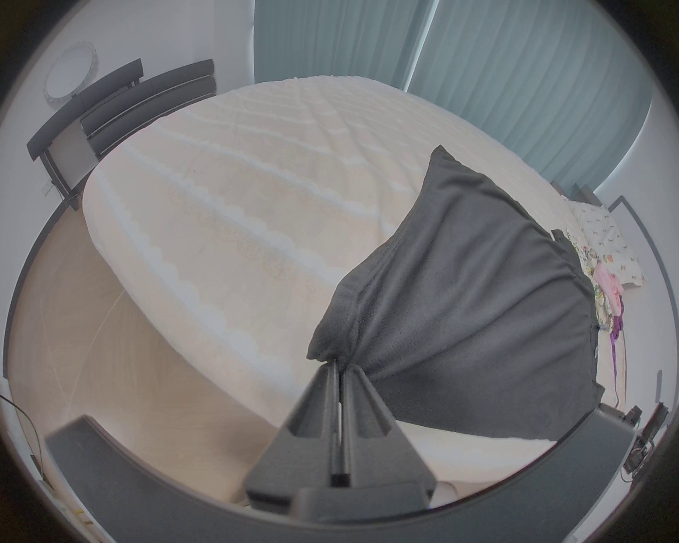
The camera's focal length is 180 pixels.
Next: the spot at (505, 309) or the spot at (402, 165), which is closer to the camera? the spot at (505, 309)
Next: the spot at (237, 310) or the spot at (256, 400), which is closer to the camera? the spot at (256, 400)
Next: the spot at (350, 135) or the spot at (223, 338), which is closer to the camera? the spot at (223, 338)
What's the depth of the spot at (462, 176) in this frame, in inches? 9.0 inches
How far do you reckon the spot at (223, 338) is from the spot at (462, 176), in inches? 13.7 inches
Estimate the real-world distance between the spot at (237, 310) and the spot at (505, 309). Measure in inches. 9.2 inches
